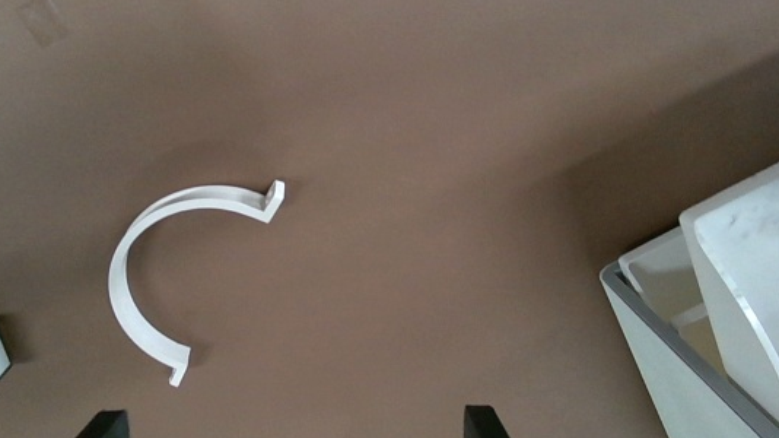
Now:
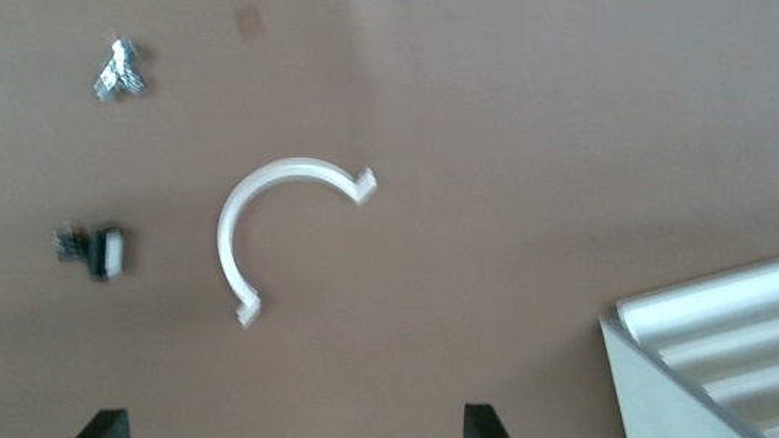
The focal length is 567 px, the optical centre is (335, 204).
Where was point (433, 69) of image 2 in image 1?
[326, 21]
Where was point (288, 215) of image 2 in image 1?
[189, 253]
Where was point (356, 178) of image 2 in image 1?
[263, 196]
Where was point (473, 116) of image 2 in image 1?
[395, 71]
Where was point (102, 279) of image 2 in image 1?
out of view
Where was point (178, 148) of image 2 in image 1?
[18, 209]
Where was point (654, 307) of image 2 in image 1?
[664, 250]
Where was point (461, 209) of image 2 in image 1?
[407, 192]
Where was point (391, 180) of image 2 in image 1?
[308, 180]
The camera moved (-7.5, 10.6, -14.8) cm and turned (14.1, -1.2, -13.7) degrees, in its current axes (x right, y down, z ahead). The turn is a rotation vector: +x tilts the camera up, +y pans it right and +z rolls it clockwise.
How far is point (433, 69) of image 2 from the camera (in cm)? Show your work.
In image 1: (326, 21)
Lens distortion: small
Without the rotation = (326, 21) rotated by (-14.1, 1.2, 13.7) degrees = (363, 169)
Parallax in y = 169 - 69 = 100 px
Pixels from centre = 169 - 204 = -35 px
Depth = (focal length * move down - pixels from centre * move ahead) / parallax = (567 * 10.6 - (-35) * (-14.8)) / 100 = (6010.2 - 518) / 100 = 5492.2 / 100 = 54.9 cm
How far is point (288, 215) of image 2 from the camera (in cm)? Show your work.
In image 1: (189, 253)
Lens distortion: small
Without the rotation = (189, 253) rotated by (-14.1, 1.2, 13.7) degrees = (170, 360)
Parallax in y = 360 - 215 = 145 px
Pixels from centre = 360 - 204 = 156 px
Depth = (focal length * move down - pixels from centre * move ahead) / parallax = (567 * 10.6 - 156 * (-14.8)) / 145 = (6010.2 - (-2308.8)) / 145 = 8319 / 145 = 57.4 cm
